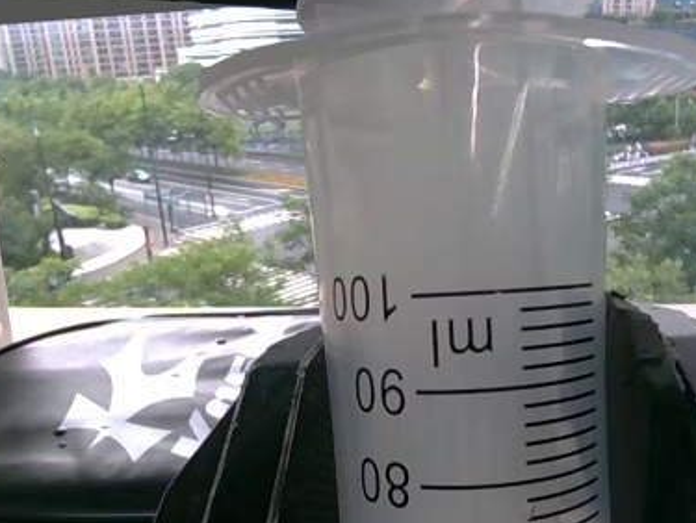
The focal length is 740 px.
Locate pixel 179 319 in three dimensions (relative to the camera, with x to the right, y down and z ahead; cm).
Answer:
(-8.8, 3.1, 38.7)

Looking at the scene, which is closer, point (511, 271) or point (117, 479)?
point (511, 271)

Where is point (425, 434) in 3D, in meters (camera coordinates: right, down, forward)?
(0.008, 0.018, 0.076)

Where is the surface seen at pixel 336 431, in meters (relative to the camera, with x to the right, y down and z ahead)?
(-0.001, 0.019, 0.082)

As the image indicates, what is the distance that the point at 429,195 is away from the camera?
0.07 metres

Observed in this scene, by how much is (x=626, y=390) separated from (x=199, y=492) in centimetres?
4.4

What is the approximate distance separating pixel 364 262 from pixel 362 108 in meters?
0.02

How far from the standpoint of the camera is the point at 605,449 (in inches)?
3.19

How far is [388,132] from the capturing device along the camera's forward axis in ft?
0.25

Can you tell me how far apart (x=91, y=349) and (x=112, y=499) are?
0.408 ft

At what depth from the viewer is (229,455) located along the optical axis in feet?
0.23

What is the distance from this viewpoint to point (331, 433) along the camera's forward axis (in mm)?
84

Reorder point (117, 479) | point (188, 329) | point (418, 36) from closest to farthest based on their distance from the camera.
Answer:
point (418, 36) < point (117, 479) < point (188, 329)

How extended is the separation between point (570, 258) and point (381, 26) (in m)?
0.03

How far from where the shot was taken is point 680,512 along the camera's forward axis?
67mm

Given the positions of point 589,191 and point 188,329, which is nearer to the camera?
point 589,191

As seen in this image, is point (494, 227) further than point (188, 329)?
No

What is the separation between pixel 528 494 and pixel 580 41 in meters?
0.05

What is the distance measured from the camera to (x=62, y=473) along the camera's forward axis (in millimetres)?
265

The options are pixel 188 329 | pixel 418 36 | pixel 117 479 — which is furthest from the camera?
pixel 188 329

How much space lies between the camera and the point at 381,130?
0.08 metres

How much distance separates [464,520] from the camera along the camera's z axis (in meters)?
0.08
